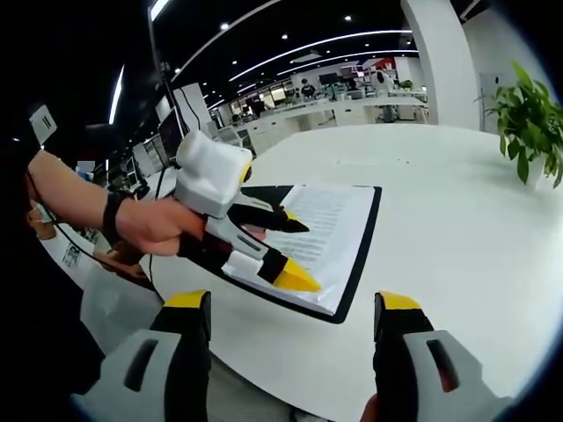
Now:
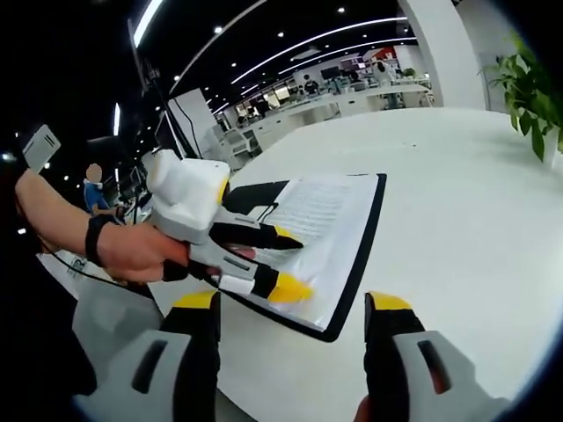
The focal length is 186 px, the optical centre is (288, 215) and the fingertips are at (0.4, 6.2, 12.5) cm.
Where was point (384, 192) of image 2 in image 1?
[380, 203]
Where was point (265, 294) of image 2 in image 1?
[271, 278]
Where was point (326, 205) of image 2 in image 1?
[328, 211]
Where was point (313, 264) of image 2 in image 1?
[318, 259]
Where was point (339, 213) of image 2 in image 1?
[340, 218]
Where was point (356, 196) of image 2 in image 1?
[355, 205]
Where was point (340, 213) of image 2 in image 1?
[341, 219]
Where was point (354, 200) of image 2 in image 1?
[353, 208]
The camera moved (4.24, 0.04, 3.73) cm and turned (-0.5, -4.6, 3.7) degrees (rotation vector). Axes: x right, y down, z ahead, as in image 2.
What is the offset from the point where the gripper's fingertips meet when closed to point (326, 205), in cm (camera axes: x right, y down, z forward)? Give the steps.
Same point in image 1: (328, 211)
Lens distortion: small
Corrected for the turn = (328, 211) rotated by (0.5, 4.6, -3.7) degrees = (344, 206)
Parallax in x = 344 - 326 = 18 px
Pixels from centre = 344 - 288 = 56 px
Depth = (focal length * move right - pixels from centre * move ahead) / parallax = (186 * 4.24 - 56 * 3.73) / 18 = (788.64 - 208.88) / 18 = 579.76 / 18 = 32.2 cm
Right of the camera = (x - centre x) * depth / focal length = (326 - 288) * 32.2 / 186 = 6.6 cm
Down from the camera = (y - centre y) * depth / focal length = (205 - 215) * 32.2 / 186 = -1.7 cm
From the fingertips = (right, down, depth) - fingertips = (6.6, -1.7, 32.2) - (0.4, 6.2, 12.5) = (6.2, -7.9, 19.7) cm
Between the fingers? no
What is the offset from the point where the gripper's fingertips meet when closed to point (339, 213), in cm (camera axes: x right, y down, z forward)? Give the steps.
Same point in image 1: (340, 218)
Lens distortion: small
Corrected for the turn = (340, 218) rotated by (0.5, 4.6, -3.7) degrees = (357, 212)
Parallax in x = 357 - 339 = 18 px
Pixels from centre = 357 - 288 = 69 px
Depth = (focal length * move right - pixels from centre * move ahead) / parallax = (186 * 4.24 - 69 * 3.73) / 18 = (788.64 - 257.37) / 18 = 531.27 / 18 = 29.5 cm
Right of the camera: about 8.3 cm
Down from the camera: about -0.4 cm
From the fingertips = (right, down, depth) - fingertips = (8.3, -0.4, 29.5) - (0.4, 6.2, 12.5) = (7.9, -6.6, 17.0) cm
Between the fingers? no
